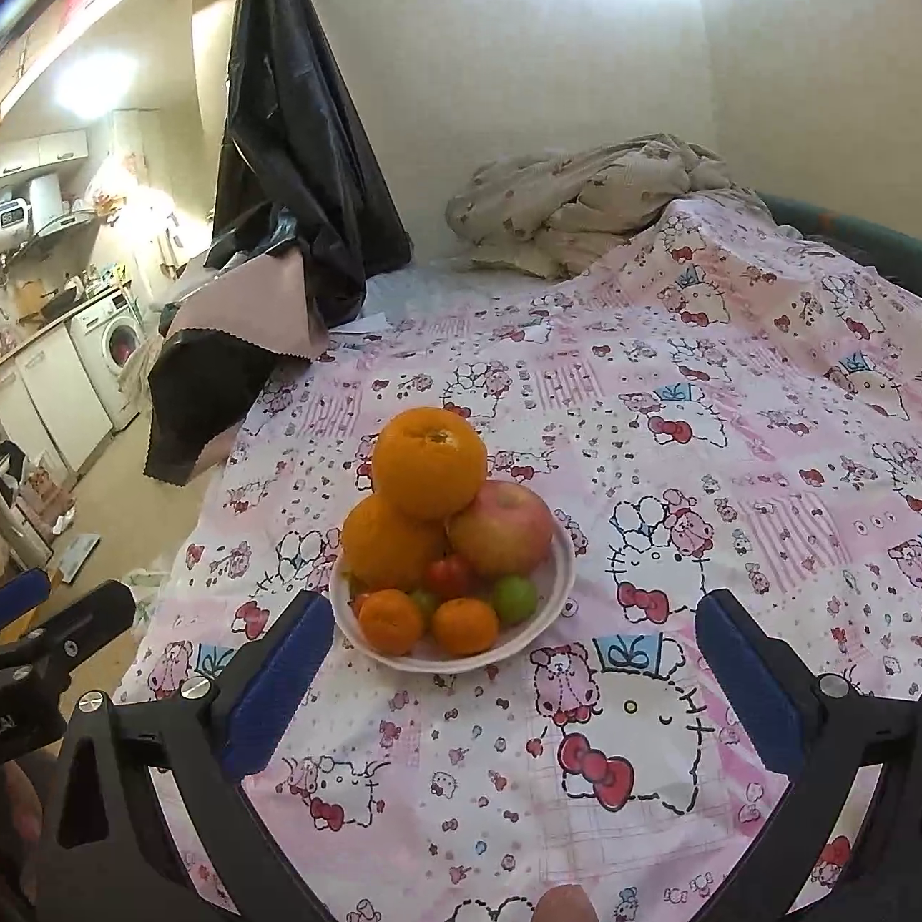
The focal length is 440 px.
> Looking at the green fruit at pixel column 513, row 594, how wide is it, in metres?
0.033m.
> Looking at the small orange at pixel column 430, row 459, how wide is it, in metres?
0.079m.
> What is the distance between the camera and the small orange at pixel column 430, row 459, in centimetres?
28.1cm.
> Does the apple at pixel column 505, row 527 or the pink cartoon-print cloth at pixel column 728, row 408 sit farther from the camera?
The pink cartoon-print cloth.
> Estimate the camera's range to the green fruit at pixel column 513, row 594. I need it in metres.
0.308m.
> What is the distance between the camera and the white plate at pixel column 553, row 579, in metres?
0.335m.
